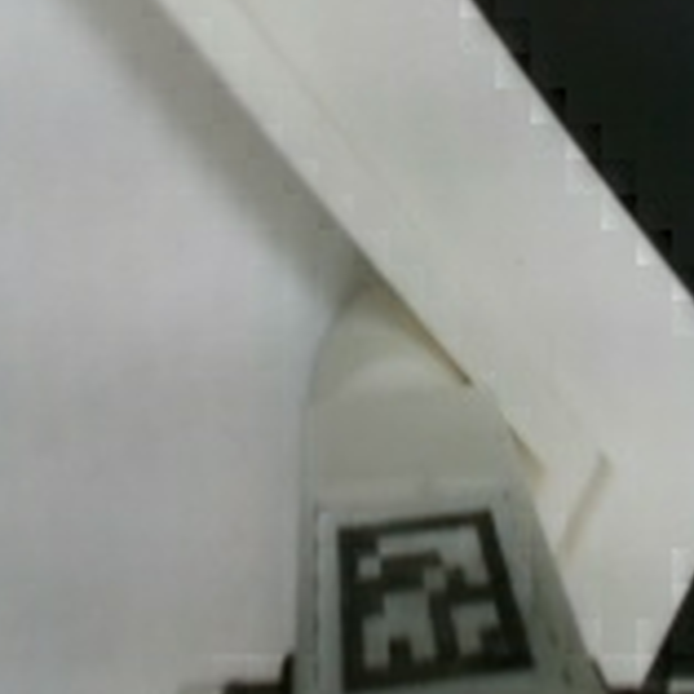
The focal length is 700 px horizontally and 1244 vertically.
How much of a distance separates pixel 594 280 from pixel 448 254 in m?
0.024

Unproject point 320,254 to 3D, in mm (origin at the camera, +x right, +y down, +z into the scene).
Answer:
(-5, -10, 135)

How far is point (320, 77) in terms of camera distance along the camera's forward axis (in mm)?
104

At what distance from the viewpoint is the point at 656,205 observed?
13.6 centimetres

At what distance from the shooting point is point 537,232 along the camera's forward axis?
10.8 centimetres

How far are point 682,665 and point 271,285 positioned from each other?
10.3 centimetres

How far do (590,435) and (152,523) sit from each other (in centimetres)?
8.7

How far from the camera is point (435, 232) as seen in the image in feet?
0.355

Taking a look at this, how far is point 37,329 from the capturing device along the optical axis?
0.458ft

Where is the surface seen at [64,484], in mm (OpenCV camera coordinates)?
(-57, 16, 145)

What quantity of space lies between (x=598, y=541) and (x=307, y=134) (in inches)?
2.46

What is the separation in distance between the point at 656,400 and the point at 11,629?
130 mm

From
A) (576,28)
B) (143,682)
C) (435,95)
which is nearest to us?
(435,95)

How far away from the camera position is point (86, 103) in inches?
5.18

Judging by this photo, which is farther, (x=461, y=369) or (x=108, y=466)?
(x=108, y=466)

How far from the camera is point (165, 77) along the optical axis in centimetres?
13.0

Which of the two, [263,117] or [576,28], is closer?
[263,117]

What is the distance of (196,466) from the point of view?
5.67 inches

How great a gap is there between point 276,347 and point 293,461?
0.047 ft

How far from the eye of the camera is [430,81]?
10.4cm

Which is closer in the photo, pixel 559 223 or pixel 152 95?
pixel 559 223

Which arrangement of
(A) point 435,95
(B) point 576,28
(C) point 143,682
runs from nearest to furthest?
(A) point 435,95 → (B) point 576,28 → (C) point 143,682

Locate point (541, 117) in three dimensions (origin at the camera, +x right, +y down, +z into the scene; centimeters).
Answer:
(3.0, -2.0, 10.5)
